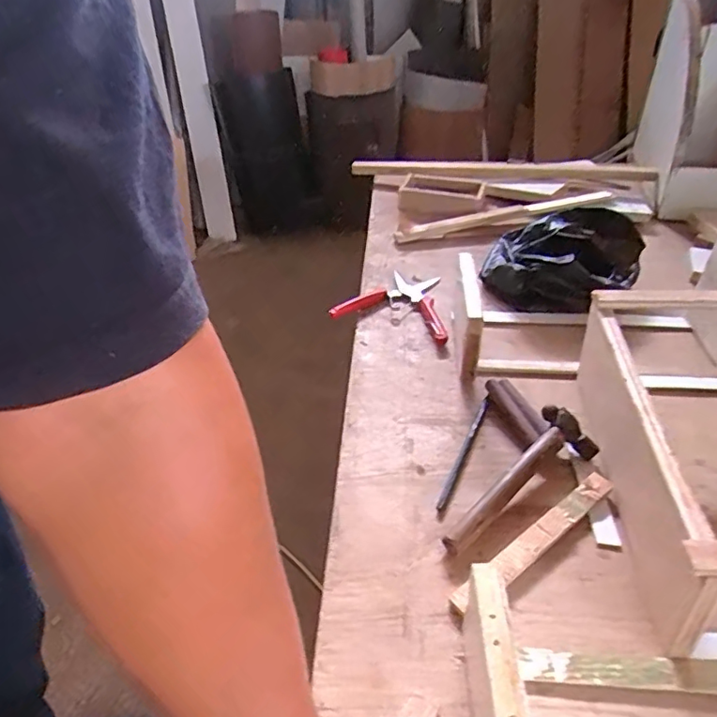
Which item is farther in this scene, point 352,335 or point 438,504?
point 352,335

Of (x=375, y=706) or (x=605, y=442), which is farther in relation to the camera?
(x=605, y=442)

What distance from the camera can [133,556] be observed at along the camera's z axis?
21.7cm

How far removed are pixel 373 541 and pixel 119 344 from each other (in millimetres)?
332

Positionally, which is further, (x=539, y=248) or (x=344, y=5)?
(x=344, y=5)

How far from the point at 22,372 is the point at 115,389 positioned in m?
0.033

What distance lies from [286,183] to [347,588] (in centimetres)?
98.8

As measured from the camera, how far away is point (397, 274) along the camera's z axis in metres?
0.793

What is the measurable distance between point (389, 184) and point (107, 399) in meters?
0.873

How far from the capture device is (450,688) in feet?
1.272

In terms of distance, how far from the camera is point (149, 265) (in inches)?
7.90

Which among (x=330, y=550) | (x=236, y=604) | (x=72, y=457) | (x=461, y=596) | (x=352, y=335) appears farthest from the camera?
(x=352, y=335)

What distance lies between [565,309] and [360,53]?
1733mm

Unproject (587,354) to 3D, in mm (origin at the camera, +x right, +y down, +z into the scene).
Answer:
(241, -4, 592)

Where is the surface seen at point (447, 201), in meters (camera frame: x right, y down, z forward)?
(0.145, -0.257, 0.921)

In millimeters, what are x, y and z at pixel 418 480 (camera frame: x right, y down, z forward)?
(55, 114, 523)

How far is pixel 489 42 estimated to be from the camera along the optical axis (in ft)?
6.762

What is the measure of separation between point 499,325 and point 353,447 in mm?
264

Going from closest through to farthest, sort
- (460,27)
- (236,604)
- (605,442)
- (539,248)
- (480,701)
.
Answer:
(236,604) → (480,701) → (605,442) → (539,248) → (460,27)

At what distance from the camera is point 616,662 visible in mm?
390

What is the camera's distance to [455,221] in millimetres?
913

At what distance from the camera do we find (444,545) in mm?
465

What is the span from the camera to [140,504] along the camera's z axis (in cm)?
21.5
